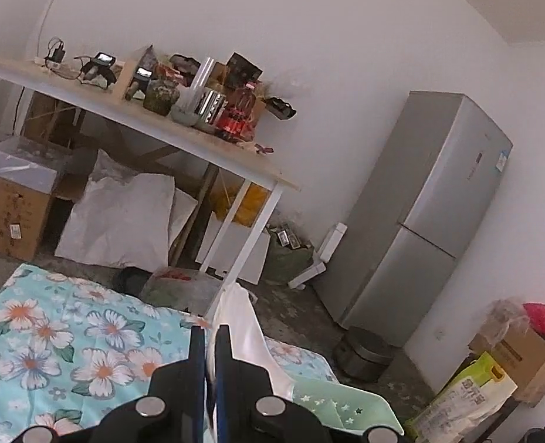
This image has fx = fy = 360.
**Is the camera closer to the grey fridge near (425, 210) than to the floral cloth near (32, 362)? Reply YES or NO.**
NO

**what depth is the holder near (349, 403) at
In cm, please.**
35.3cm

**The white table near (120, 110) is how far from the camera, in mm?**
949mm

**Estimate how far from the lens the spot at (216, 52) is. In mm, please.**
2086mm

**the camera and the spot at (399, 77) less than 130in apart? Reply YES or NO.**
YES

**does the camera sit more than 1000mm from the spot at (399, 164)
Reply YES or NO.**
YES

